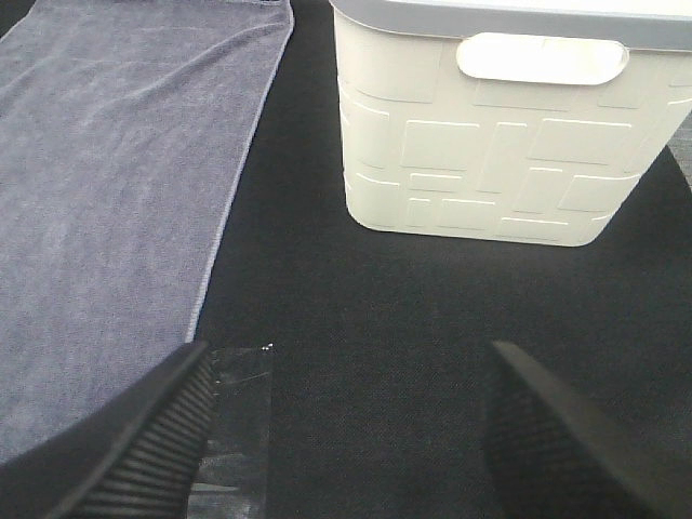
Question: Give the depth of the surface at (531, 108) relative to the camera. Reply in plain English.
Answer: 31.5 cm.

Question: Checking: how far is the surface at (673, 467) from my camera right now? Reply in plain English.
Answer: Roughly 7.3 cm.

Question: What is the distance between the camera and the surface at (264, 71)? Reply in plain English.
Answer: Its depth is about 58.5 cm.

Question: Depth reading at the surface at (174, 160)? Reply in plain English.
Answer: It's about 49.5 cm away.

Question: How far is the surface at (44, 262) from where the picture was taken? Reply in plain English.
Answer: Close to 41.9 cm.

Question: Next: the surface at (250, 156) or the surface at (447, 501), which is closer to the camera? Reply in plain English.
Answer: The surface at (447, 501).

